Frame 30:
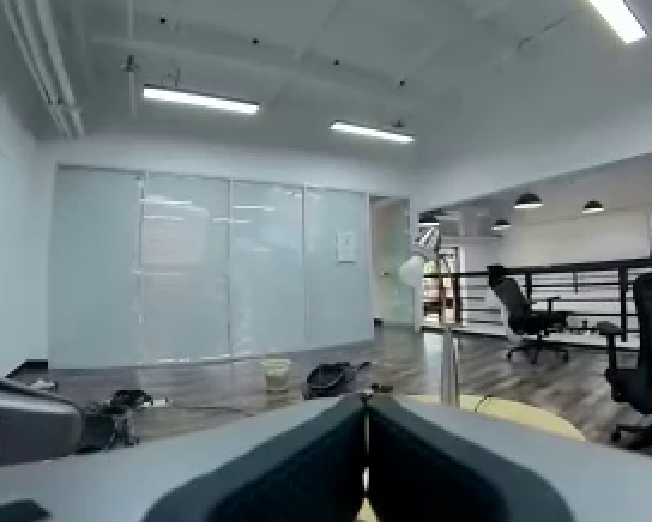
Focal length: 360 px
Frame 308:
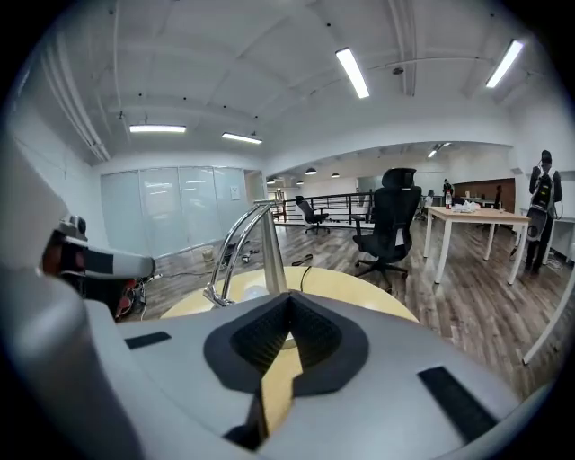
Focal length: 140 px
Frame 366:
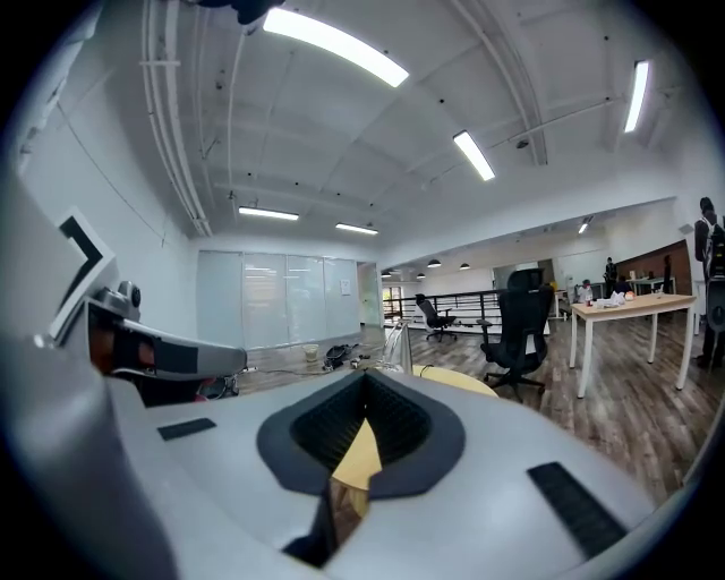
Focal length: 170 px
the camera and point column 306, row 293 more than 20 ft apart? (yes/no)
no

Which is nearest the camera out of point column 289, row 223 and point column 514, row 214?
point column 514, row 214

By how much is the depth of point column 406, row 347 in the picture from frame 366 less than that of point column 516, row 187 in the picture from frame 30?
12.4 ft

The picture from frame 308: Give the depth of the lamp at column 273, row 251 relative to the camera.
0.7 ft

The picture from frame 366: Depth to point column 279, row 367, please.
8.0 ft

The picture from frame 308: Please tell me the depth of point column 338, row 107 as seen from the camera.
9.4 ft

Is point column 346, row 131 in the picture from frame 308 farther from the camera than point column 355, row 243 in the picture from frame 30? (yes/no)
no

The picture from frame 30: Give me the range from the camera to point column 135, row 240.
13.6 ft

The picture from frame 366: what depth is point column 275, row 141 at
7.2 ft

